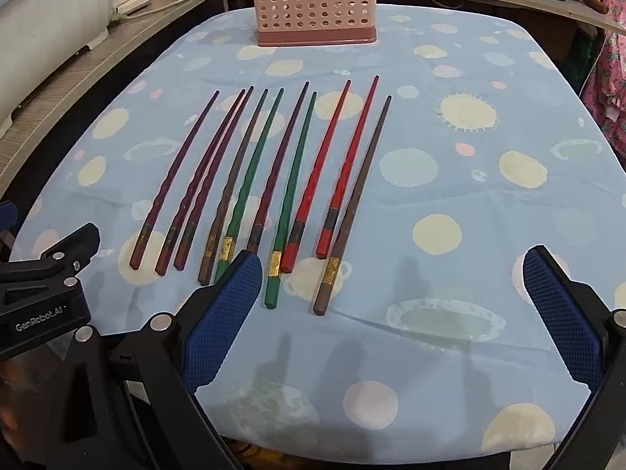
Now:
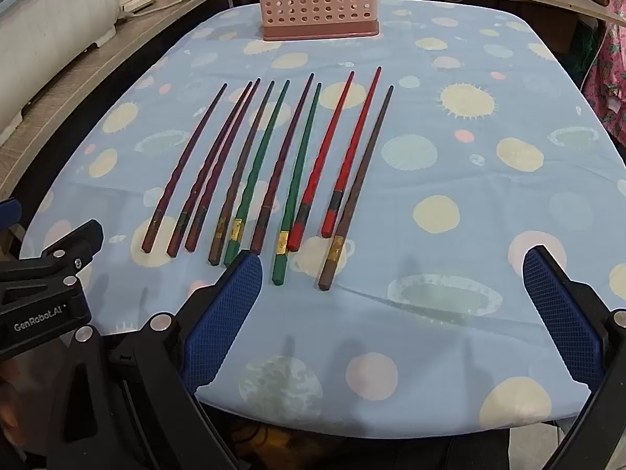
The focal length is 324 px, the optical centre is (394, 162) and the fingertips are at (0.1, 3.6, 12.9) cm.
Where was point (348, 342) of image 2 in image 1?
[345, 368]
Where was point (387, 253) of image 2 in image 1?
[386, 275]
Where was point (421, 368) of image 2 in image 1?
[421, 395]
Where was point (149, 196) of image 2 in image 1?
[137, 208]
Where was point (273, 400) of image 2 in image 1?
[267, 427]
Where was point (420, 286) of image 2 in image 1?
[420, 310]
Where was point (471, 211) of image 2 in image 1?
[473, 230]
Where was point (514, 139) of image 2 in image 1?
[516, 153]
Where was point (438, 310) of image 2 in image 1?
[439, 336]
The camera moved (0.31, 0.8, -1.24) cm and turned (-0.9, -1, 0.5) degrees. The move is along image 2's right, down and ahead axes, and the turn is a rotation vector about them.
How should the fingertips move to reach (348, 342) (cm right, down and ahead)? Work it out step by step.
Match in image 1: (345, 368)
Lens distortion: too large to triangulate
Depth ≈ 17.1 cm
Right of the camera ≈ -2.7 cm
Down from the camera ≈ 10.7 cm
From the fingertips = (right, down, depth) - fingertips = (-2.7, 10.7, 17.1) - (0.1, 3.6, 12.9) = (-2.8, 7.1, 4.2) cm
Between the fingers? no
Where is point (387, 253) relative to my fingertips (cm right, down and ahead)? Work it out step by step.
Match in image 1: (386, 275)
Lens distortion: too large to triangulate
Depth ≈ 21.7 cm
Right of the camera ≈ -0.4 cm
Down from the camera ≈ 6.3 cm
From the fingertips = (right, down, depth) - fingertips = (-0.4, 6.3, 21.7) - (0.1, 3.6, 12.9) = (-0.5, 2.7, 8.8) cm
Between the fingers? no
